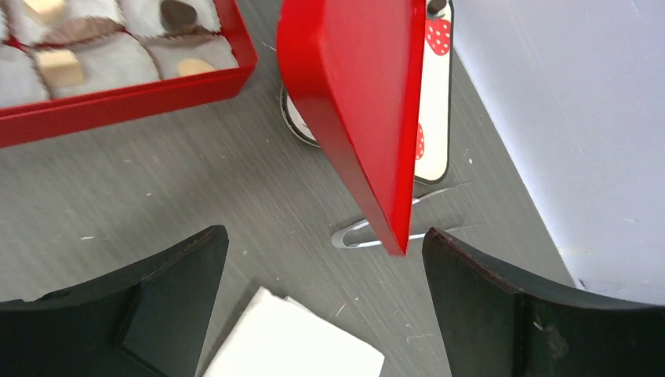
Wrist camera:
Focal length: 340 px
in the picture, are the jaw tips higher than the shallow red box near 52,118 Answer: No.
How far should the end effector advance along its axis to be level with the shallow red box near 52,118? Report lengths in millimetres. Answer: 115mm.
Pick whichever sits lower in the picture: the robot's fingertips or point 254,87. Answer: The robot's fingertips.
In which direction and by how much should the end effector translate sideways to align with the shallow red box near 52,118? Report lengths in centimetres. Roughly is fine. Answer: Left: 20cm.
